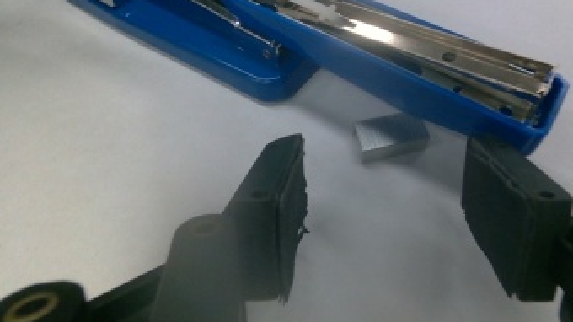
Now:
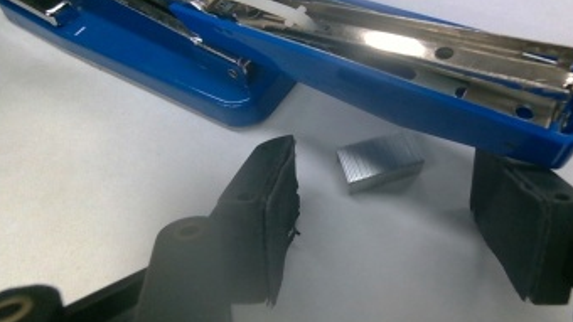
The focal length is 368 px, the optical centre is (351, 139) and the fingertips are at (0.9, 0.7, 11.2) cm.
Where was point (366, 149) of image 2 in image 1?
[380, 124]
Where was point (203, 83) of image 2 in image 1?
[238, 61]
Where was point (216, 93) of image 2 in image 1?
[250, 70]
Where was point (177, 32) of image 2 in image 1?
[220, 16]
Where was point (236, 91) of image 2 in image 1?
[268, 69]
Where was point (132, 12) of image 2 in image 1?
out of view
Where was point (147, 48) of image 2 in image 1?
[190, 29]
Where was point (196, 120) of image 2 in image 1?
[230, 94]
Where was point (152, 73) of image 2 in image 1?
[194, 50]
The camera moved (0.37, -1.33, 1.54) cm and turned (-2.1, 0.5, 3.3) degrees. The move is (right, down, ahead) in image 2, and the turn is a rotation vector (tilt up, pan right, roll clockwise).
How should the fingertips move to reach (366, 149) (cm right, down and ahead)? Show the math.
Same point in image 1: (380, 124)
Lens distortion: small
Corrected for the turn = (380, 124) rotated by (2.1, -0.5, -3.3) degrees = (376, 109)
Parallax in y = 109 - 149 = -40 px
Pixels from centre = 109 - 139 = -30 px
Depth = (focal length * move down - pixels from centre * move ahead) / parallax = (368 * (-1.33) - (-30) * 1.54) / (-40) = (-489.44 - (-46.2)) / (-40) = -443.24 / (-40) = 11.1 cm
Right of the camera = (x - centre x) * depth / focal length = (366 - 351) * 11.1 / 368 = 0.5 cm
Down from the camera = (y - centre y) * depth / focal length = (149 - 139) * 11.1 / 368 = 0.3 cm
Offset = (right, down, depth) - fingertips = (0.5, 0.3, 11.1) - (0.9, 0.7, 11.2) = (-0.4, -0.4, -0.1) cm
Would closing now pinch that exact spot? yes
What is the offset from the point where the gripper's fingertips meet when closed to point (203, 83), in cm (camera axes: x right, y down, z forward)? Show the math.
Same point in image 1: (238, 61)
Lens distortion: small
Corrected for the turn = (238, 61) rotated by (2.1, -0.5, -3.3) degrees = (229, 53)
Parallax in y = 53 - 83 = -30 px
Pixels from centre = 53 - 139 = -86 px
Depth = (focal length * move down - pixels from centre * move ahead) / parallax = (368 * (-1.33) - (-86) * 1.54) / (-30) = (-489.44 - (-132.44)) / (-30) = -357 / (-30) = 11.9 cm
Right of the camera = (x - centre x) * depth / focal length = (203 - 351) * 11.9 / 368 = -4.8 cm
Down from the camera = (y - centre y) * depth / focal length = (83 - 139) * 11.9 / 368 = -1.8 cm
Offset = (right, down, depth) - fingertips = (-4.8, -1.8, 11.9) - (0.9, 0.7, 11.2) = (-5.7, -2.5, 0.7) cm
Would closing now pinch that exact spot? no
